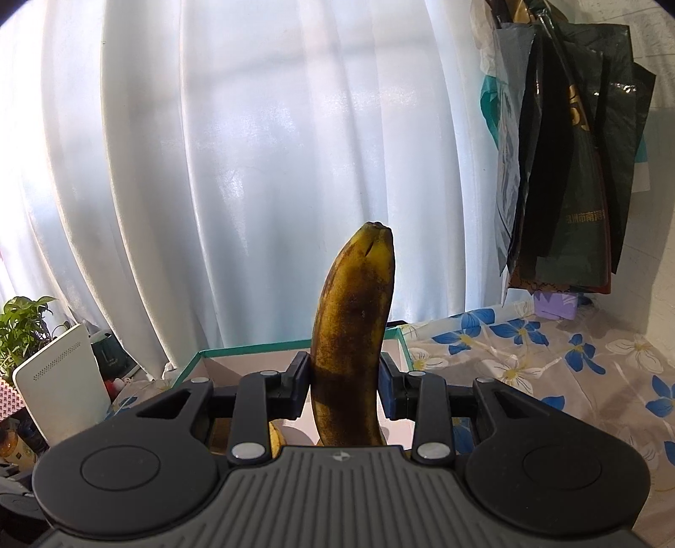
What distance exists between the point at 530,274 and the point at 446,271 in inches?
8.33

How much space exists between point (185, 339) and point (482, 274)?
61.9 cm

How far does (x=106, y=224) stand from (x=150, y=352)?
0.952ft

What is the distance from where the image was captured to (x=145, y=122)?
426 millimetres

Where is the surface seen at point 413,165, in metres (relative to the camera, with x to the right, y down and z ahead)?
(0.123, -0.203, 0.502)

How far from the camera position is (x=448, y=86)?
43.7cm

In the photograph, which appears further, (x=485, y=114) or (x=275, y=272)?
(x=275, y=272)

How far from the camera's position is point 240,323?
59.5cm

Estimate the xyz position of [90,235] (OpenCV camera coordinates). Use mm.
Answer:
(-496, -96, 469)

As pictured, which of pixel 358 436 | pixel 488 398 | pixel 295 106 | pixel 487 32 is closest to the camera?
pixel 488 398

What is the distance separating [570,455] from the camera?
4.5 cm

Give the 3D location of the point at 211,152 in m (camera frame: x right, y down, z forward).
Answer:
(-0.217, -0.221, 0.462)

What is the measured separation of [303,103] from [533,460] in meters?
0.54

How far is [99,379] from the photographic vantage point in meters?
0.47

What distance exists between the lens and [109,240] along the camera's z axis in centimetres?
50.2

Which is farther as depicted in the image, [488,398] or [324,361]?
[324,361]

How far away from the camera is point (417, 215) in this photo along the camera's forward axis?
1.763ft

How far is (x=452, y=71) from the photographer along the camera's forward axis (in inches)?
16.66

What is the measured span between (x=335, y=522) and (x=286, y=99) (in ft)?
1.79

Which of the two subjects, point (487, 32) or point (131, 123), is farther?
point (131, 123)

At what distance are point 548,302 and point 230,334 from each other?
57.4 cm

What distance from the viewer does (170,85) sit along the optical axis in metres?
0.41

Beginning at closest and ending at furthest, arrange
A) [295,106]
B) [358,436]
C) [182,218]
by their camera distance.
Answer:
[358,436] → [295,106] → [182,218]
